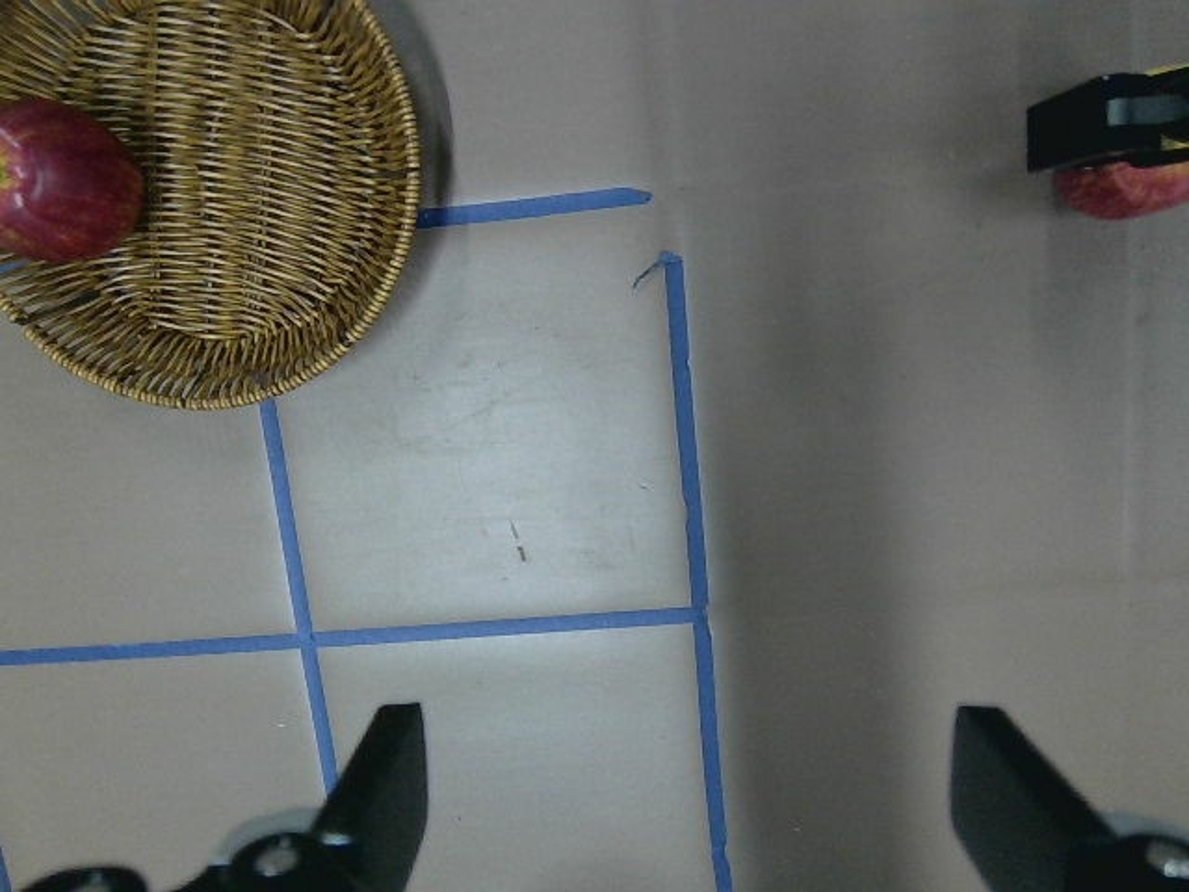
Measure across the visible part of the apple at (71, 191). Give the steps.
True size ≈ 7.3 cm
Edge pixels: (71, 106), (71, 261)
Size in the image = 261 - 106 = 155 px
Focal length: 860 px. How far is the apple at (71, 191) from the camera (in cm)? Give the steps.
Distance = focal length * true size / size in the image = 860 * 7.3 / 155 = 40.5 cm
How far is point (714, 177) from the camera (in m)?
0.45
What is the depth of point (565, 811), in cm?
52.1
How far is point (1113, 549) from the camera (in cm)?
46.9
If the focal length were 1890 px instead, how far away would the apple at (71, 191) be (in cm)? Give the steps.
Distance = focal length * true size / size in the image = 1890 * 7.3 / 155 = 89.0 cm
